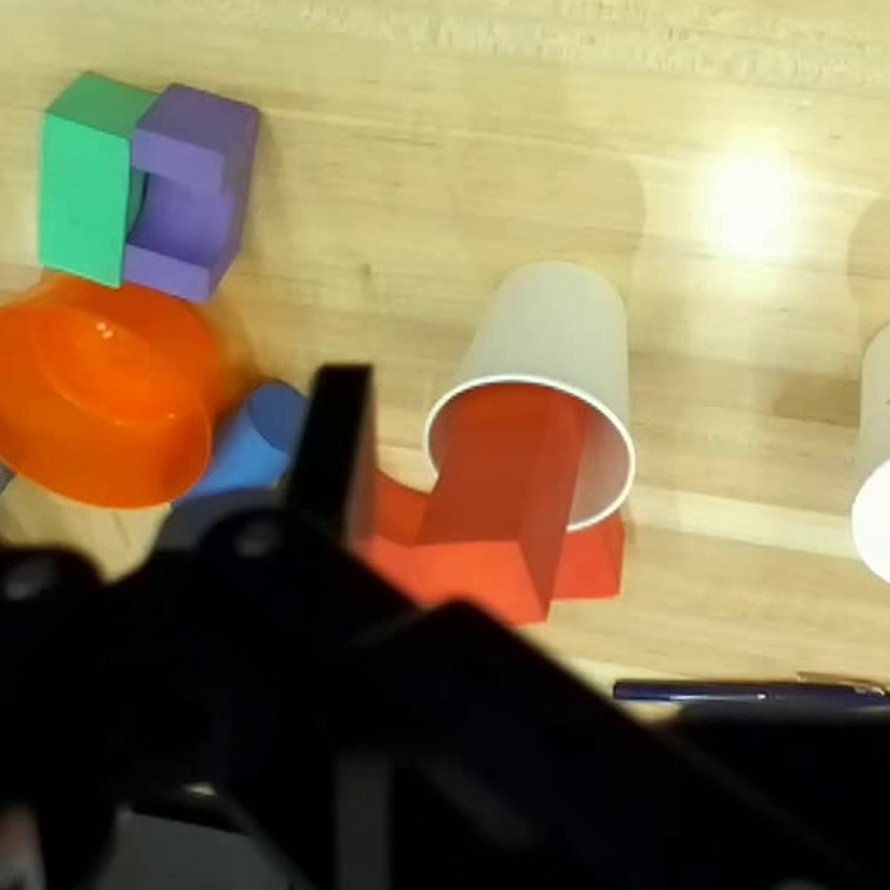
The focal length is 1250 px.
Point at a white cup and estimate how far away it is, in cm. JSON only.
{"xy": [560, 319], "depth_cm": 48.0}
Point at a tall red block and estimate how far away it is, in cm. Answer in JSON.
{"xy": [507, 499], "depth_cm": 40.5}
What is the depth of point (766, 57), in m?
0.450
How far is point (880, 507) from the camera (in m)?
0.445
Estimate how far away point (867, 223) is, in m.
0.481
